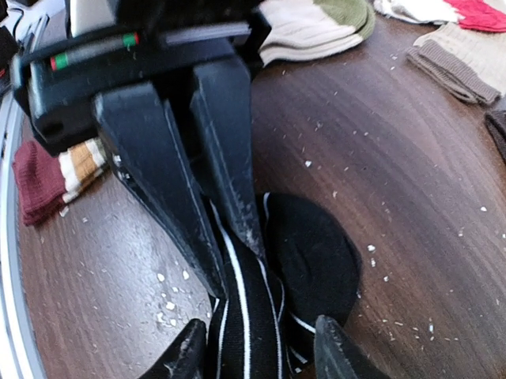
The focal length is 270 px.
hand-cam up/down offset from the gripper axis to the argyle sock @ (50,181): 33mm up
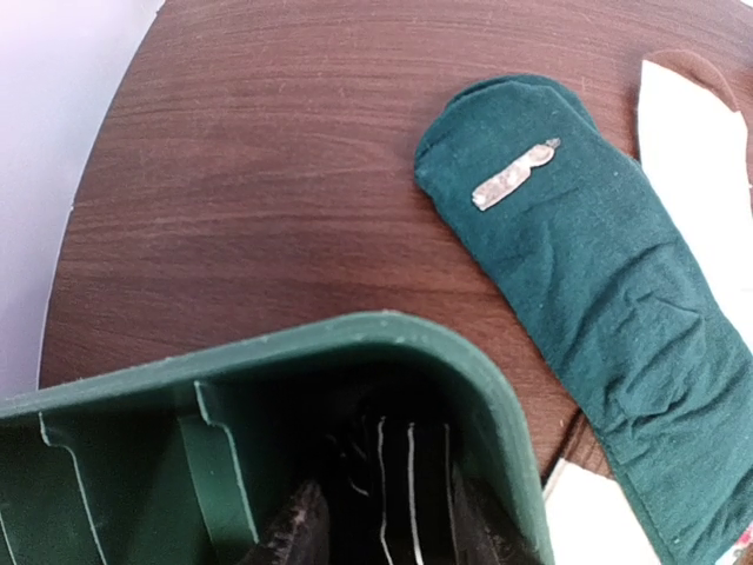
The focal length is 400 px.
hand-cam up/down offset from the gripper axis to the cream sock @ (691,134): 97mm up
